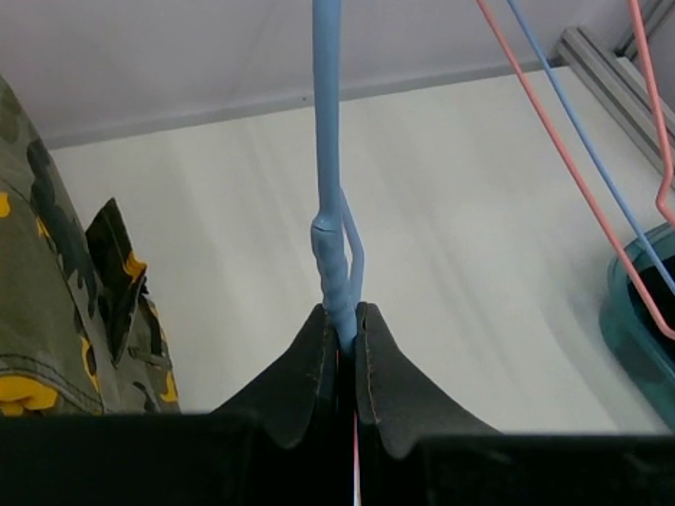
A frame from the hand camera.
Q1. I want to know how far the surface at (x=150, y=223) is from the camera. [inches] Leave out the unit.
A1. 23.8

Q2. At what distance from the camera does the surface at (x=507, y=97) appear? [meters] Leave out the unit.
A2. 0.798

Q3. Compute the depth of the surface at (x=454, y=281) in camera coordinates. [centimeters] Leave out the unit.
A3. 62.6

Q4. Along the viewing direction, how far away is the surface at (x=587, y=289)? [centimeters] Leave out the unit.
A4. 64.8

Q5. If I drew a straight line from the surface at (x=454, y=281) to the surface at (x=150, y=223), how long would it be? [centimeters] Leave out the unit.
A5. 33.7

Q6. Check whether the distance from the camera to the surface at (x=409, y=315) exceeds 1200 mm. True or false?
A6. False.

